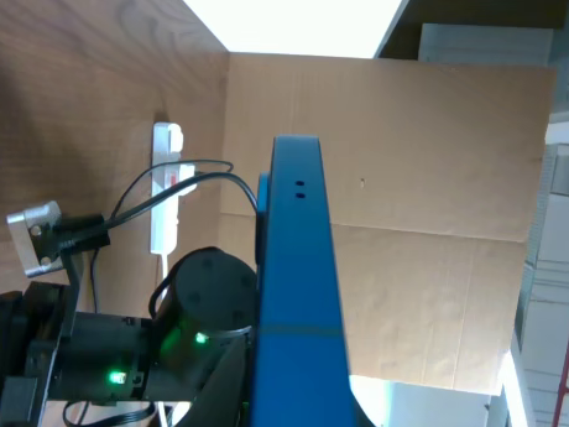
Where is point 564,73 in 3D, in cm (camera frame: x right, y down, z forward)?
(200.0, -99.7, 285.0)

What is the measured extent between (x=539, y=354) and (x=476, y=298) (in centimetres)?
268.6

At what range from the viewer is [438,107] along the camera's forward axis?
0.931 metres

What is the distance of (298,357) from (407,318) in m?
1.050

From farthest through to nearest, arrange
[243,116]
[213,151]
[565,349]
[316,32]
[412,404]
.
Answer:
1. [412,404]
2. [565,349]
3. [243,116]
4. [213,151]
5. [316,32]

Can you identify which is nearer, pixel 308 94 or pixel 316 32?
pixel 316 32

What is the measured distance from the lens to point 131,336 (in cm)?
26.8

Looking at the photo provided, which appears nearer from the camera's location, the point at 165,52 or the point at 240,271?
the point at 240,271

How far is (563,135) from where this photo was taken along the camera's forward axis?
2394 mm

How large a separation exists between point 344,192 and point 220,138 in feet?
1.100

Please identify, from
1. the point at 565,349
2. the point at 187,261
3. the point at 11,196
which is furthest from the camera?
the point at 565,349

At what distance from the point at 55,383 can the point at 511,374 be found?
11.494ft

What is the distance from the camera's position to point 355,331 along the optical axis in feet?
3.457

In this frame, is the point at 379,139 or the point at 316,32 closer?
the point at 316,32

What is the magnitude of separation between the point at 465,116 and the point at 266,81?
47.7 centimetres

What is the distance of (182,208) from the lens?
0.761 m

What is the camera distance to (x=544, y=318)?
302.2 centimetres

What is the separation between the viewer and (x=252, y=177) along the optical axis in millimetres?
1030

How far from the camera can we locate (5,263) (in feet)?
1.100

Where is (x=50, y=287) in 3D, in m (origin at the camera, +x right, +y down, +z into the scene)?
(-0.164, 0.052, 0.278)

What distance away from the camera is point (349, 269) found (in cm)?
103.2

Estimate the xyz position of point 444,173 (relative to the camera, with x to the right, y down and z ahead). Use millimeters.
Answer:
(381, -94, 957)

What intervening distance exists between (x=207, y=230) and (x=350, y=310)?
0.424m
